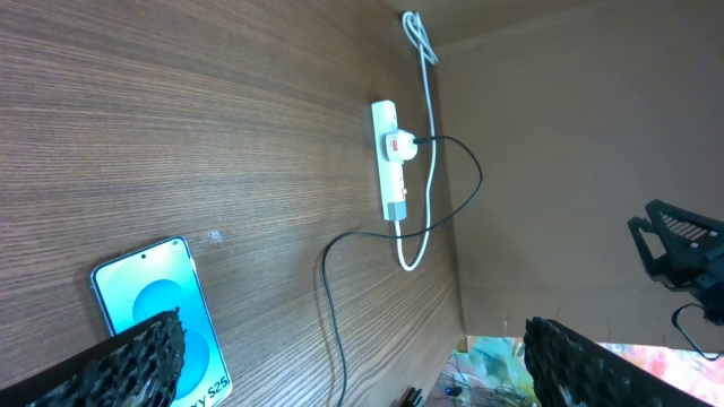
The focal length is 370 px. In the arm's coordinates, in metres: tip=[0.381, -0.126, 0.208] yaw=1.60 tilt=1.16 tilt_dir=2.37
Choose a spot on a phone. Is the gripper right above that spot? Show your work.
Phone: pixel (144, 283)
Spot straight below the gripper: (28, 307)
Error right in the picture ≈ 0.059 m
Error up in the picture ≈ 0.015 m
Picture right, in the arm's axes = (cos(yaw), sin(yaw)) = (cos(1.60), sin(1.60)) = (-0.029, 1.000)
Picture up, in the arm's axes = (-sin(yaw), cos(yaw)) = (-1.000, -0.029)
Move = error right · picture right + error up · picture up = 0.059 · (-0.029, 1.000) + 0.015 · (-1.000, -0.029) = (-0.017, 0.059) m
Target = tip + move = (0.381, -0.126) + (-0.017, 0.059) = (0.364, -0.067) m
Distance to move = √((-0.017)² + 0.059²) = 0.061 m
Lined up (within 0.02 m)? 0.061 ≥ 0.02, so no
